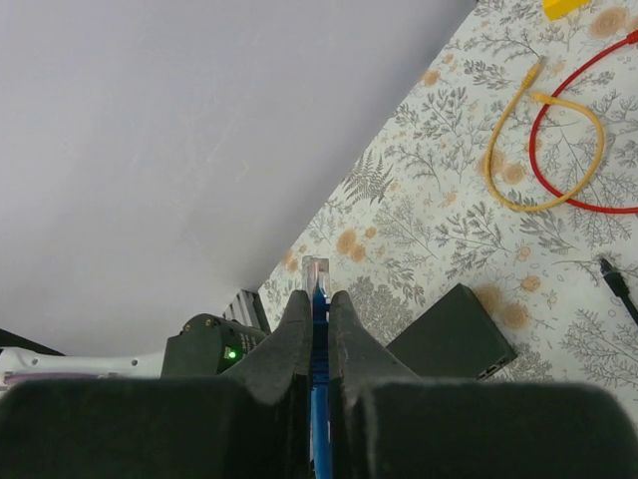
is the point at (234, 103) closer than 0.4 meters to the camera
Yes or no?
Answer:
No
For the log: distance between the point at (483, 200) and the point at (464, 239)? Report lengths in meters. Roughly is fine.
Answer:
About 0.06 meters
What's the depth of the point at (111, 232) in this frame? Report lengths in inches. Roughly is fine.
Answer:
About 30 inches
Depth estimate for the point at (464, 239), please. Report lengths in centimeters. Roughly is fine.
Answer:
About 55 centimeters
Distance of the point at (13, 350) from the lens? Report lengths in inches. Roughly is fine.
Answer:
About 16 inches
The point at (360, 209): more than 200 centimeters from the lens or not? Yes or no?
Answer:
No
